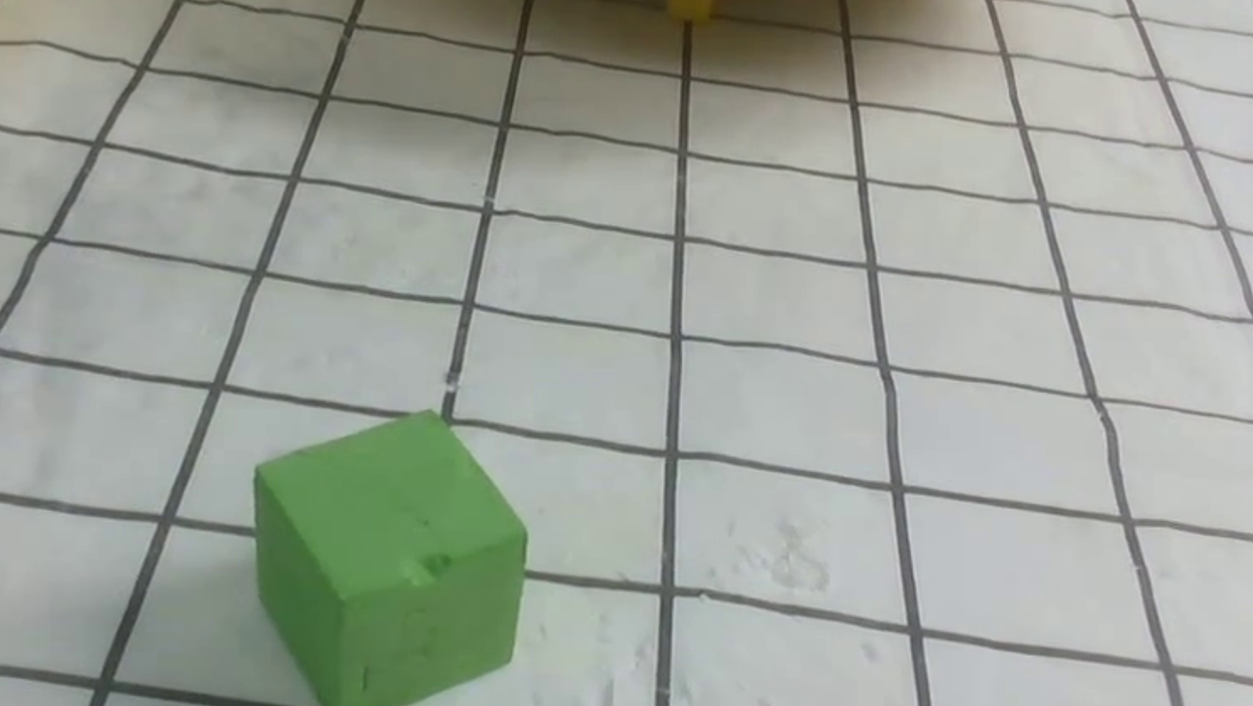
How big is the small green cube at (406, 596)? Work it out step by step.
Real size ≈ 4.6 cm
Endpoints: (341, 439), (444, 688)
Size in the image = √((444 − 341)² + (688 − 439)²) = 269 px
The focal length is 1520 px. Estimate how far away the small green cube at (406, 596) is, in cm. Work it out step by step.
Depth = focal length × real size / size in the image = 1520 × 4.6 / 269 = 26.0 cm
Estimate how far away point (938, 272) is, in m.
0.37
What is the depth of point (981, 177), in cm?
40.4
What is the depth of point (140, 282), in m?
0.34
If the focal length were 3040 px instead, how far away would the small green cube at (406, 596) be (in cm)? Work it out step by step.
Depth = focal length × real size / size in the image = 3040 × 4.6 / 269 = 52.0 cm
